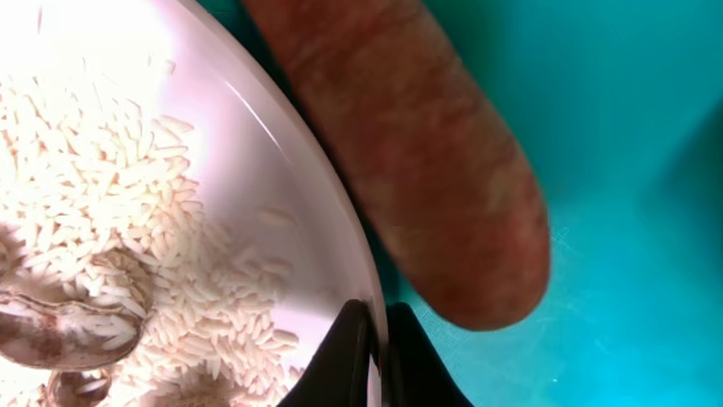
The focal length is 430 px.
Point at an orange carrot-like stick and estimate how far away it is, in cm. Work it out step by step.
Pixel: (391, 128)
Edge pixels: (327, 144), (463, 65)
Size in the image = sqrt((463 - 327)**2 + (144 - 65)**2) = 157 px
Real size ~ 2.4 cm
Distance from the camera = focal length * real size / size in the image = 430 * 2.4 / 157 = 6.6 cm
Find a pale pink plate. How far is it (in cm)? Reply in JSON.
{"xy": [152, 87], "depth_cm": 8.4}
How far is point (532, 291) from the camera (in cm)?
6.7
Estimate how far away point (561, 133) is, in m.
0.085
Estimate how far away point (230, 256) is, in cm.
9.7
